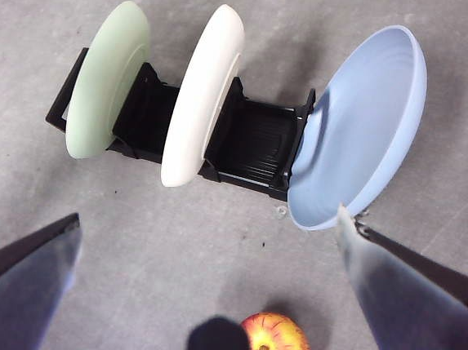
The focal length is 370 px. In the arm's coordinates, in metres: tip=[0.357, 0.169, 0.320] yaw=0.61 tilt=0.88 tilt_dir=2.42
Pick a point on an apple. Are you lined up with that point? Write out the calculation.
Apple: pixel (270, 331)
Going straight down, the gripper lands at: (287, 301)
Gap right in the image ≈ -0.013 m
Gap up in the image ≈ -0.030 m
Image right, in the arm's axes = (cos(yaw), sin(yaw)) = (cos(0.61), sin(0.61)) = (0.820, 0.573)
Image up, in the arm's axes = (-sin(yaw), cos(yaw)) = (-0.573, 0.820)
Move = gap right * image right + gap up * image up = -0.013 * (0.820, 0.573) + (-0.030) * (-0.573, 0.820) = (0.007, -0.032) m
Goal = tip + move = (0.357, 0.169) + (0.007, -0.032) = (0.364, 0.137) m
Length of the move = sqrt(0.007^2 + (-0.032)^2) = 0.033 m
Lined up (within 0.02 m)? 0.033 >= 0.02, so no
